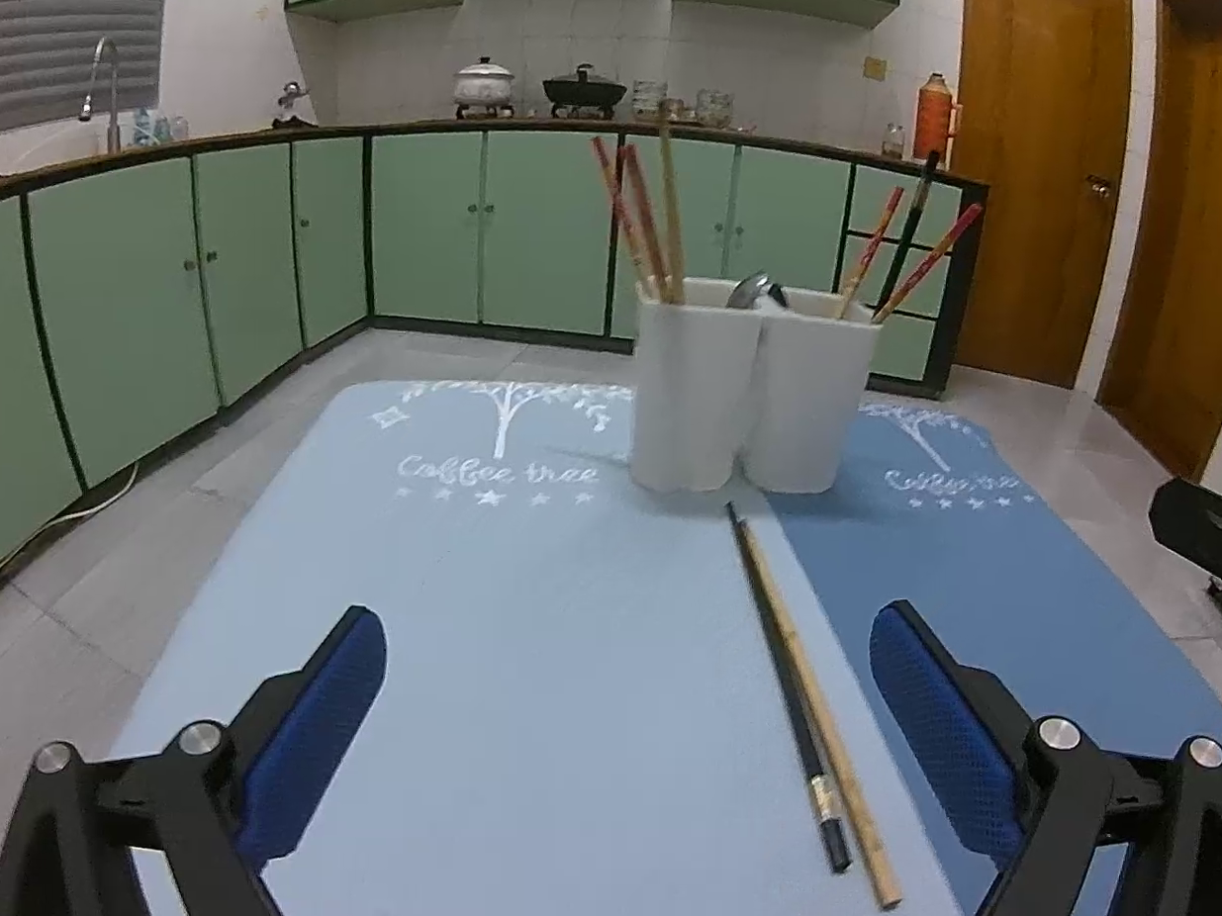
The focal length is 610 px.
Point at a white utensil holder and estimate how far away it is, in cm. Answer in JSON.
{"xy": [696, 352], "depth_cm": 34.2}
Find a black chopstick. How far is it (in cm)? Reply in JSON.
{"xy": [822, 789], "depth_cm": 19.6}
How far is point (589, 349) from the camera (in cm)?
211.4
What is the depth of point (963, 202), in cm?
163.8
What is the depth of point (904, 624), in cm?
9.5
